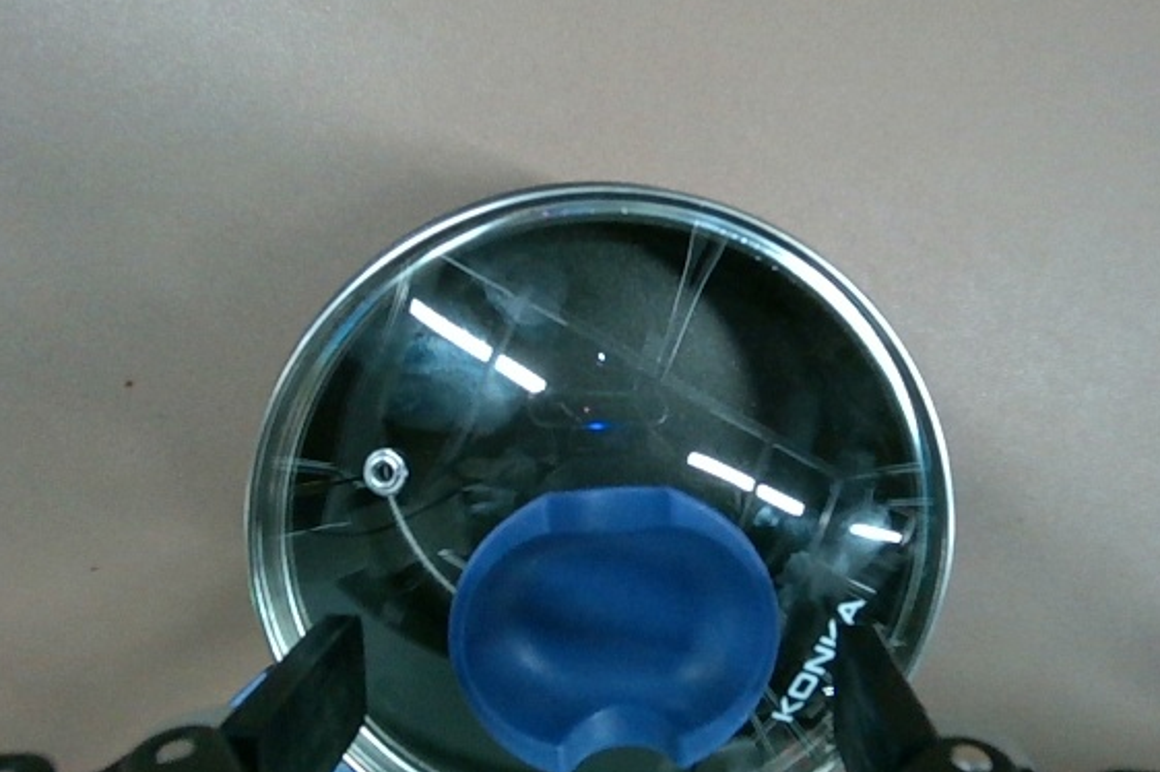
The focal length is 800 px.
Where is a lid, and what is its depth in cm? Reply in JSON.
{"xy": [599, 448], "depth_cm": 22.3}
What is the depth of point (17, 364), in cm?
26.1
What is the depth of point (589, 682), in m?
0.147
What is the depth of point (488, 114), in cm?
25.9
